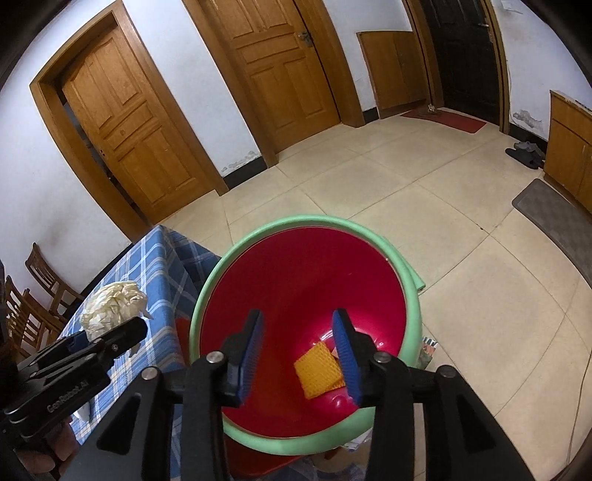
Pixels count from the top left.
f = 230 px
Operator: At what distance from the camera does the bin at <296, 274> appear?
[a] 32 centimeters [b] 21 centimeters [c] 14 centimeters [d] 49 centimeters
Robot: a
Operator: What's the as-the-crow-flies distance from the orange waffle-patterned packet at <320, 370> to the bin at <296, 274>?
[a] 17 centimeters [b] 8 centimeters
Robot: a
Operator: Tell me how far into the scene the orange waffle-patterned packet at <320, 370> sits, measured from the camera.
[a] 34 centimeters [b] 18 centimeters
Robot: a
